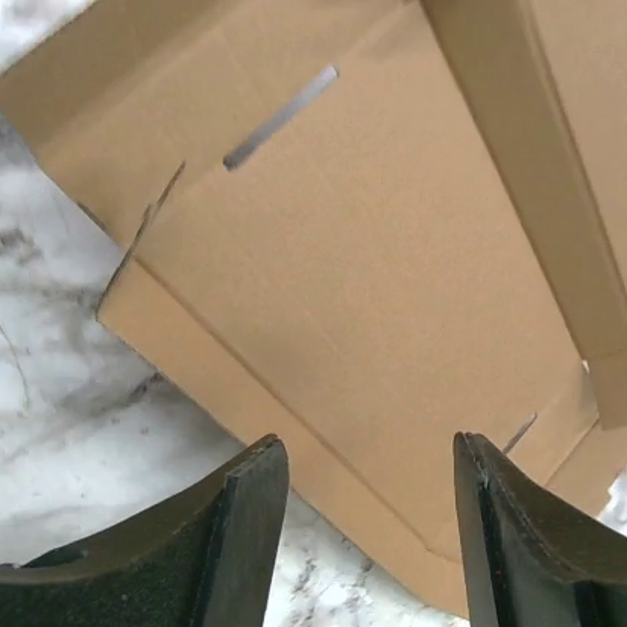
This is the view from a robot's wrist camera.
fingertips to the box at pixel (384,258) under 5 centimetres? no
